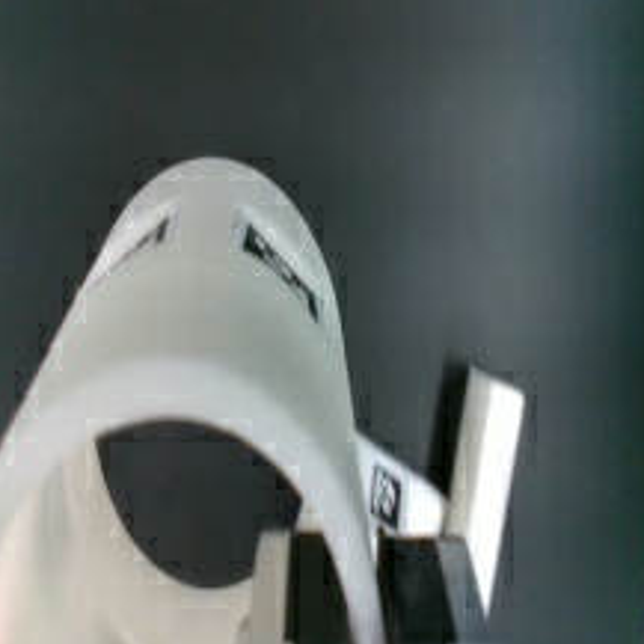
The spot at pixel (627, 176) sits 30.4cm from the camera.
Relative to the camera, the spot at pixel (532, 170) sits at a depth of 29.4cm.
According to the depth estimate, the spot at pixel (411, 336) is 29.1cm from the camera.
